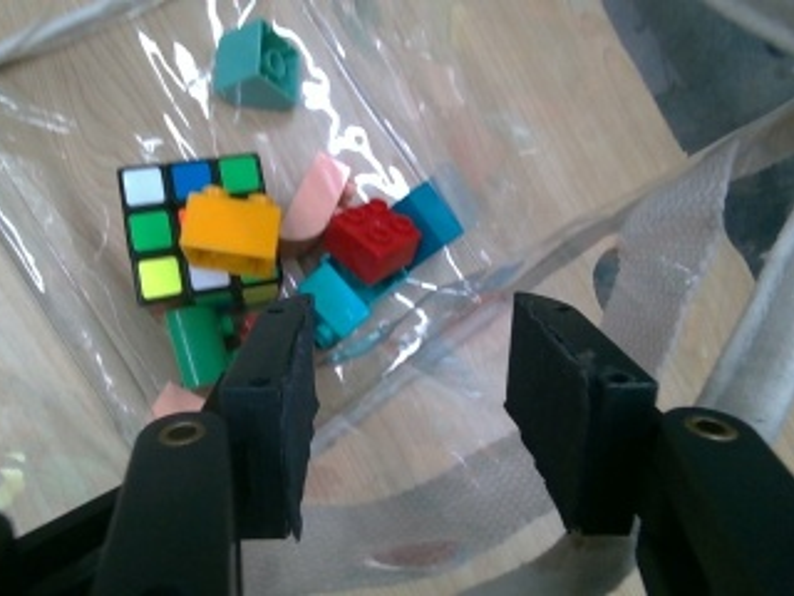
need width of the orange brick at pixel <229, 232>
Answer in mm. 33 millimetres
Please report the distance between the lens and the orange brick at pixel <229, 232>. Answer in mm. 182 millimetres
